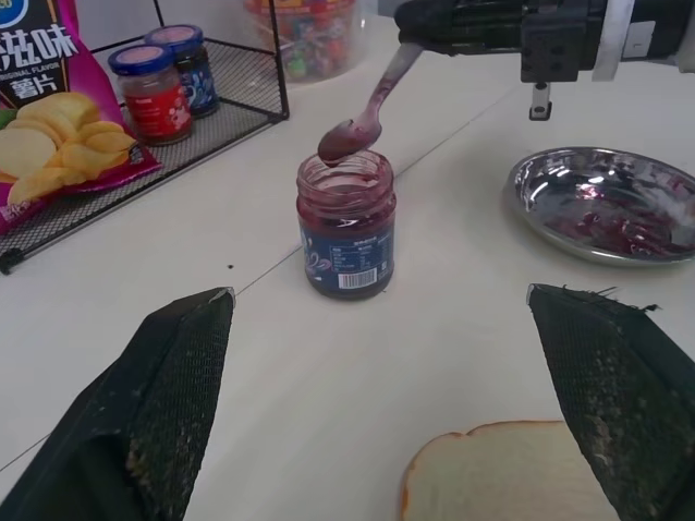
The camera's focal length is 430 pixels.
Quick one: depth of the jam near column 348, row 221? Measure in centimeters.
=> ~22.9 cm
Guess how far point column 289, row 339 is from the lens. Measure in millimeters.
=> ~252 mm
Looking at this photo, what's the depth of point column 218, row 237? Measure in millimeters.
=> ~326 mm
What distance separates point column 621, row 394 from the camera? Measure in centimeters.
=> ~6.9 cm
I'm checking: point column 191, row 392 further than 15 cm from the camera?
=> no
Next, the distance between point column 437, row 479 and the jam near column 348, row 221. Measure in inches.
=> ~5.1 in
